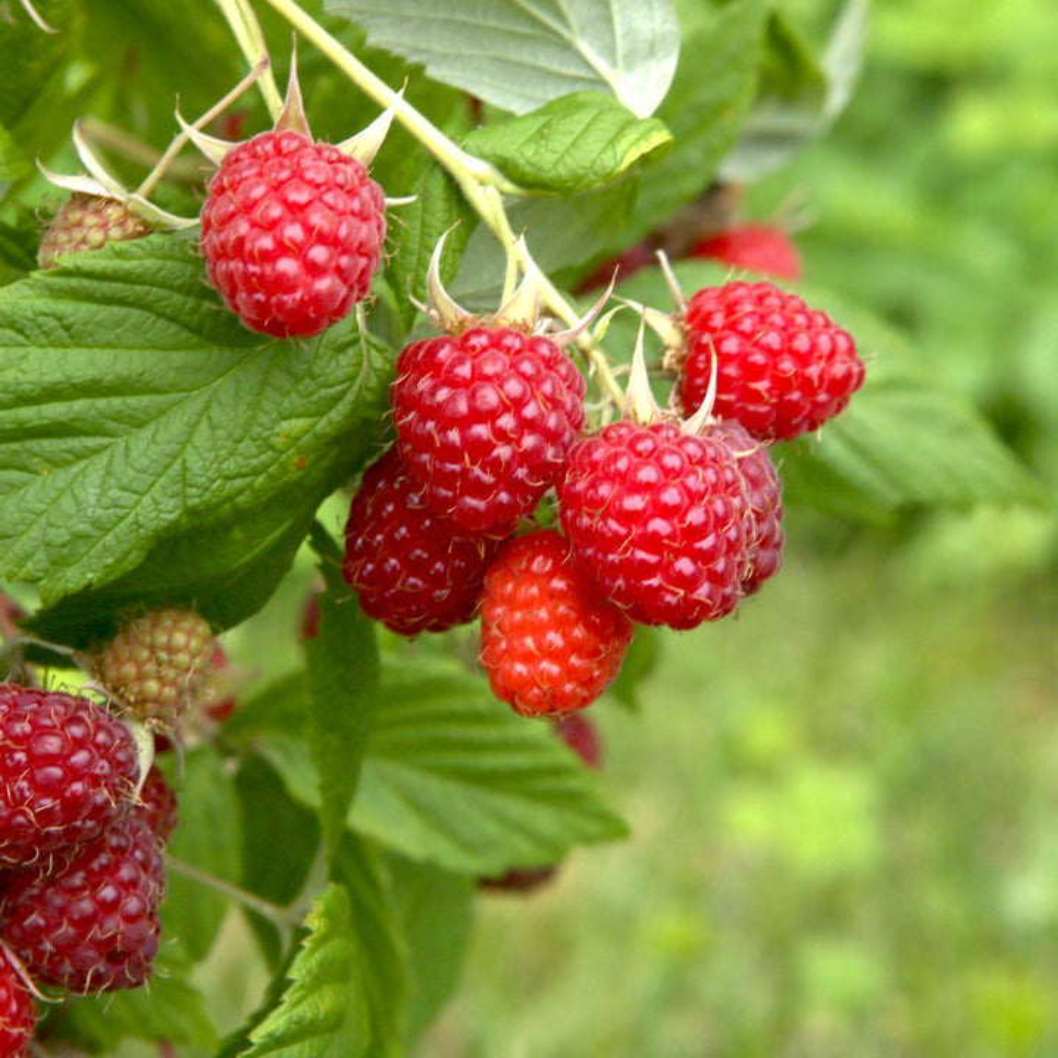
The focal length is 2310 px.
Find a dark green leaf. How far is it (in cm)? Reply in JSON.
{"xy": [450, 773], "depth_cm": 34.1}
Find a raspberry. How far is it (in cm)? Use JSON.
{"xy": [485, 422], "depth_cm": 22.2}
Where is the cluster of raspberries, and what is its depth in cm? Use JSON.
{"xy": [600, 490], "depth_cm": 22.3}
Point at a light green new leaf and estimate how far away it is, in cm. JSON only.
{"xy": [570, 144], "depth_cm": 23.9}
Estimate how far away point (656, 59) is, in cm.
26.5
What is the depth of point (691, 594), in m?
0.224
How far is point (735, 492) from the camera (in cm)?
22.6
